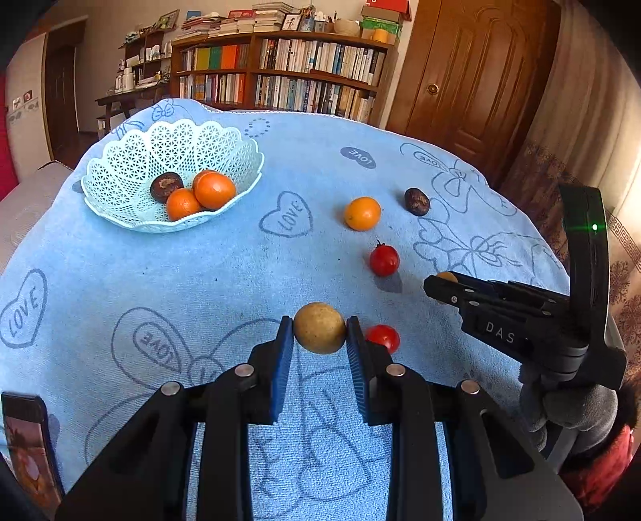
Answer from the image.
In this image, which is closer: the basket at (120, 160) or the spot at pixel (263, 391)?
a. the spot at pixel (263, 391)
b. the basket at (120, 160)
a
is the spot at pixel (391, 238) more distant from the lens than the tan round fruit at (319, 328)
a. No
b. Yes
b
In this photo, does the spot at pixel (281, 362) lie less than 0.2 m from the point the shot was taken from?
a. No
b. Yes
b
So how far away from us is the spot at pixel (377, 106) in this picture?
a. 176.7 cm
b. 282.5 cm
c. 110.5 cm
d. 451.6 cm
c
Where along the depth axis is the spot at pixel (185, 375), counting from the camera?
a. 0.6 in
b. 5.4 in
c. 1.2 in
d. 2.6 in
b
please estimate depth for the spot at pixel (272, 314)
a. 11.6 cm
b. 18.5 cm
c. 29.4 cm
b
